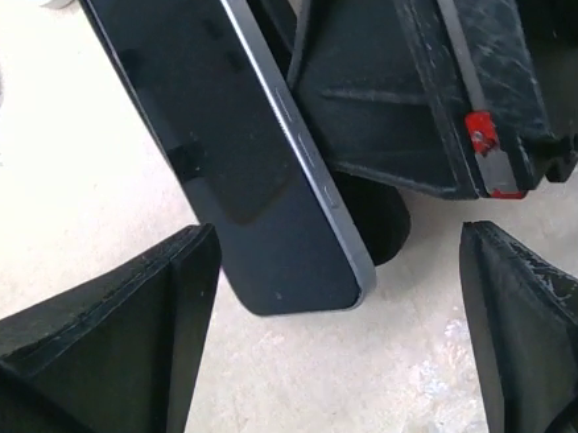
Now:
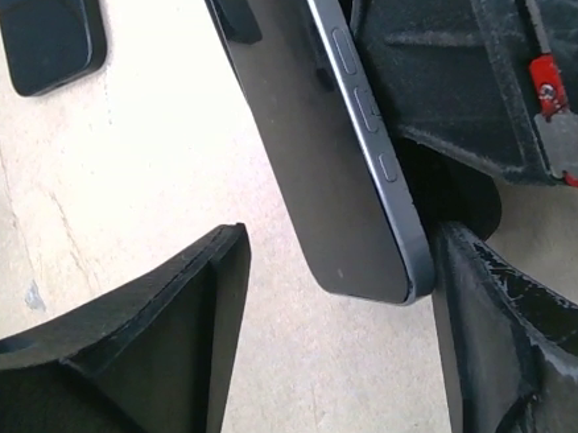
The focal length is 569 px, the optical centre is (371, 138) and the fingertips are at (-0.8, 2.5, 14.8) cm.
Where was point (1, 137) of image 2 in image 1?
out of view
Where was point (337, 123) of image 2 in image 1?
[271, 161]
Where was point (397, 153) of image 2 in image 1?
[336, 184]
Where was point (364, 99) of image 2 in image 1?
[307, 142]
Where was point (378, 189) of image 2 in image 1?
[325, 214]
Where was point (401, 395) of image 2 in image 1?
[319, 389]
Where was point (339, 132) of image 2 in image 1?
[277, 168]
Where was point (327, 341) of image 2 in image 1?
[247, 352]
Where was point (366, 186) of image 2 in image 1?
[310, 213]
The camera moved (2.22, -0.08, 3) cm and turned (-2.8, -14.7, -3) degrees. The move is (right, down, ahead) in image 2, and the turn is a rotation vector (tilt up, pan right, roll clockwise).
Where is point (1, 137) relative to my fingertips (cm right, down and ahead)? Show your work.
In image 1: out of view, so can't triangulate
Estimated depth ~ 30.8 cm
Right of the camera ~ -20.2 cm
Down from the camera ~ 0.0 cm
Offset = (right, down, depth) - fingertips = (-20.2, 0.0, 30.8) - (-0.8, 2.5, 14.8) = (-19.4, -2.5, 16.0) cm
If I closed now, would that point be between the fingertips? no
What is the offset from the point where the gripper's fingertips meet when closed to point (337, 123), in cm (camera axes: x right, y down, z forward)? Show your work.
In image 1: (271, 161)
Lens distortion: small
Without the rotation = (271, 161) rotated by (2.8, 14.7, 3) degrees = (418, 132)
Disparity in x = 418 - 337 = 81 px
Pixels from centre = 418 - 371 = 47 px
Depth = (focal length * move right - pixels from centre * move ahead) / disparity = (569 * 2.22 - 47 * 3) / 81 = (1263.18 - 141) / 81 = 1122.18 / 81 = 13.9 cm
Right of the camera = (x - centre x) * depth / focal length = (337 - 371) * 13.9 / 569 = -0.8 cm
Down from the camera = (y - centre y) * depth / focal length = (123 - 138) * 13.9 / 569 = -0.4 cm
Offset = (right, down, depth) - fingertips = (-0.8, -0.4, 13.9) - (-0.8, 2.5, 14.8) = (0.0, -2.9, -0.9) cm
If I closed now, would that point be between the fingertips? no
